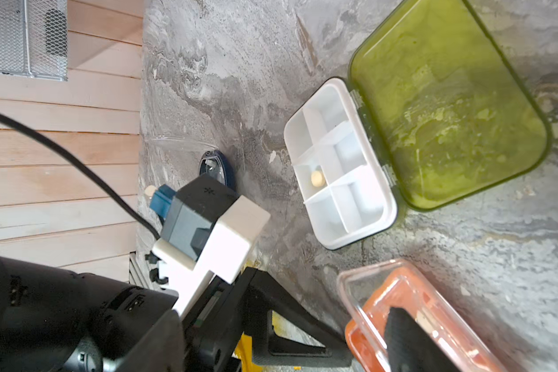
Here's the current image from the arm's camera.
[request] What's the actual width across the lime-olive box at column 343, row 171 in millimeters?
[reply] 137
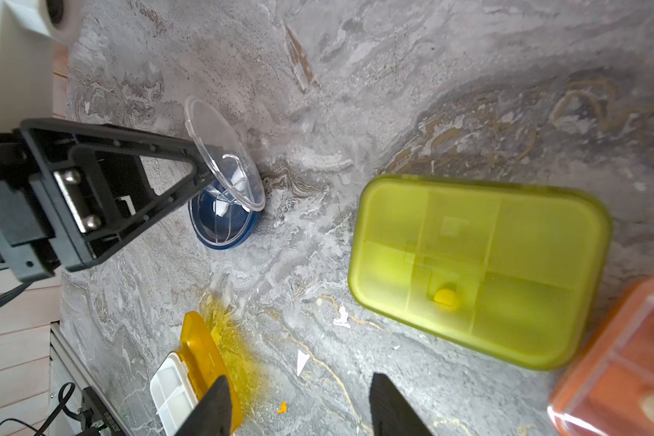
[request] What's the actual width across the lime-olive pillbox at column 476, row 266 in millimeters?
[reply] 69
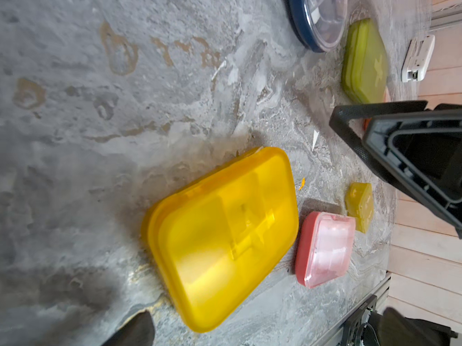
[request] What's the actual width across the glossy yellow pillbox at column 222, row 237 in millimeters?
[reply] 94
